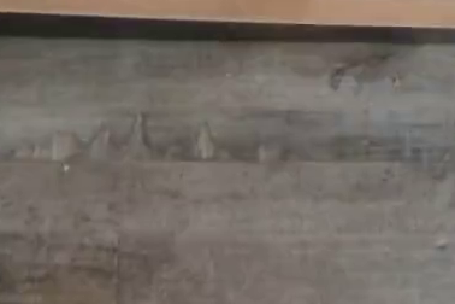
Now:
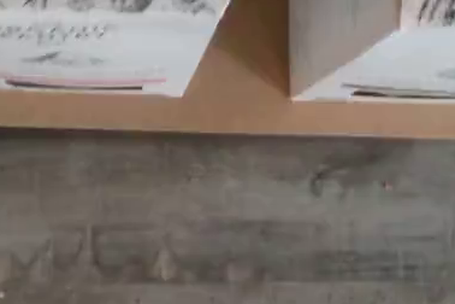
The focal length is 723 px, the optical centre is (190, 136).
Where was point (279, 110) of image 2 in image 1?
[305, 1]
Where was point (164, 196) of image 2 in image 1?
[203, 87]
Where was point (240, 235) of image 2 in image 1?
[268, 122]
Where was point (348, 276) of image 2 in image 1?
[362, 157]
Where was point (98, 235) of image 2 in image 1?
[146, 120]
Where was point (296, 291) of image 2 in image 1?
[317, 169]
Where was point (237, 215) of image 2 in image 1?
[266, 104]
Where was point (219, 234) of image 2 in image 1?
[251, 120]
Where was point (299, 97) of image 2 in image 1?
out of view
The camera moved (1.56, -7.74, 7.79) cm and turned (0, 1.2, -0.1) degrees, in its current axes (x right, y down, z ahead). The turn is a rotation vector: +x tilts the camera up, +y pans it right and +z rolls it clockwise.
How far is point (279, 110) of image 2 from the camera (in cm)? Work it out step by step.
In image 1: (305, 1)
Lens distortion: small
Corrected for the turn = (305, 1) rotated by (0, -1.2, 0.1) degrees = (290, 2)
Disparity in y = 2 - 110 = -108 px
Pixels from centre = 2 - 136 = -134 px
Depth = (focal length * move down - pixels from centre * move ahead) / disparity = (723 * (-7.74) - (-134) * 7.79) / (-108) = (-5596.02 - (-1043.86)) / (-108) = -4552.16 / (-108) = 42.1 cm
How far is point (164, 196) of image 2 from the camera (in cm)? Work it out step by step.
In image 1: (203, 87)
Lens distortion: small
Corrected for the turn = (203, 87) rotated by (0, -1.2, 0.1) degrees = (188, 87)
Disparity in y = 87 - 196 = -109 px
Pixels from centre = 87 - 136 = -49 px
Depth = (focal length * move down - pixels from centre * move ahead) / disparity = (723 * (-7.74) - (-49) * 7.79) / (-109) = (-5596.02 - (-381.71)) / (-109) = -5214.31 / (-109) = 47.8 cm
